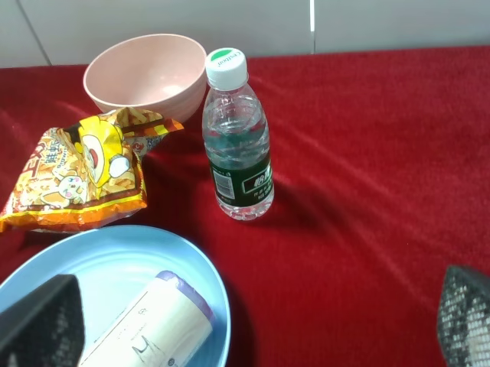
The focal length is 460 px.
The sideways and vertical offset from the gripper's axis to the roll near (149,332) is 6.9 cm left and 14.3 cm down.
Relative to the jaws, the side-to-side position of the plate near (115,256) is 12.2 cm left.
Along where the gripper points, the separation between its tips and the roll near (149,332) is 16.0 cm.
